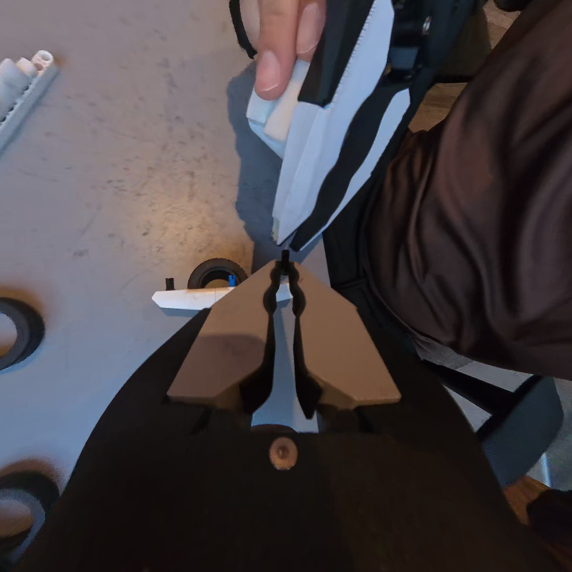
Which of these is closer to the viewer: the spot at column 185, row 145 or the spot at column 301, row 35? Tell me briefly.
It's the spot at column 301, row 35.

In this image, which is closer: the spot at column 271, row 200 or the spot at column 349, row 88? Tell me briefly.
It's the spot at column 349, row 88.

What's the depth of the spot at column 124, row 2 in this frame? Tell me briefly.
Around 174 millimetres.

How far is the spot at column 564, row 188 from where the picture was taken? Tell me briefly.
196 millimetres, roughly.

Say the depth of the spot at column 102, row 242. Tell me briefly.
Its depth is about 164 millimetres.

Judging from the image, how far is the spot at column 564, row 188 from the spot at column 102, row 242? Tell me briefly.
~358 millimetres

